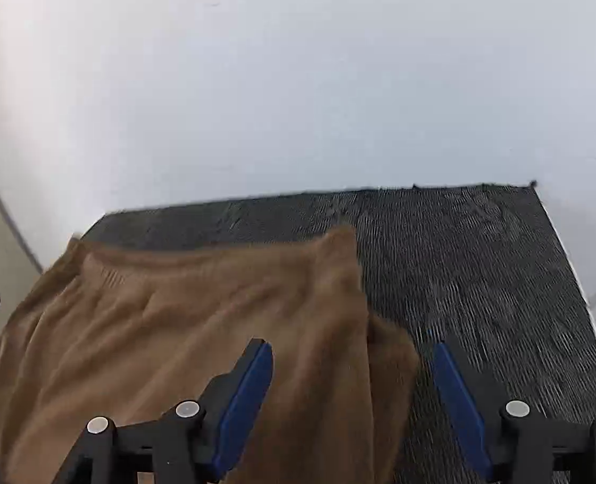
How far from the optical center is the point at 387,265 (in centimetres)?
29.5

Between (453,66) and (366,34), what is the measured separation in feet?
0.301

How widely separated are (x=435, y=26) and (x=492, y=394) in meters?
0.312

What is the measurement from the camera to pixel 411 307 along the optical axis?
0.252 m

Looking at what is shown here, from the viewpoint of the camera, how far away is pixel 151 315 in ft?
0.877

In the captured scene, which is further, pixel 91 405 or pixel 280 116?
pixel 280 116

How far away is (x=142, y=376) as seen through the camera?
22.2 centimetres

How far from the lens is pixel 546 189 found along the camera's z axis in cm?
30.4

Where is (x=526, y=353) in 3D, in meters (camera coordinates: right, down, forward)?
(0.163, 0.083, 0.187)

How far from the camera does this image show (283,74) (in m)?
0.328

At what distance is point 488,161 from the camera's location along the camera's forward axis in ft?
1.034

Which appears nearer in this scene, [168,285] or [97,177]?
[168,285]

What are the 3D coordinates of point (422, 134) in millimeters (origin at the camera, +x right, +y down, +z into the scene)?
(131, -117, 324)

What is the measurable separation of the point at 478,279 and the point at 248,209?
0.297 metres

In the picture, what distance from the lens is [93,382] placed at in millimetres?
223

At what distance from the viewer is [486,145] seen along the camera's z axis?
0.305m

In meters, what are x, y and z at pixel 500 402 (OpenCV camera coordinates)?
(0.052, 0.044, 0.068)

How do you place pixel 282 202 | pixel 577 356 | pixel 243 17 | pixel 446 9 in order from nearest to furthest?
pixel 577 356 < pixel 446 9 < pixel 243 17 < pixel 282 202

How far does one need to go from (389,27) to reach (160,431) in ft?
1.116

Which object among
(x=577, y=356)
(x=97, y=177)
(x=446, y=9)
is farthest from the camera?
(x=97, y=177)

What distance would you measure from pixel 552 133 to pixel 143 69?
20.04 inches

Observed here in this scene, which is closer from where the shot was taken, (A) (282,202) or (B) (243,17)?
(B) (243,17)

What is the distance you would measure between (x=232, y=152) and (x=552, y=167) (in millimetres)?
396
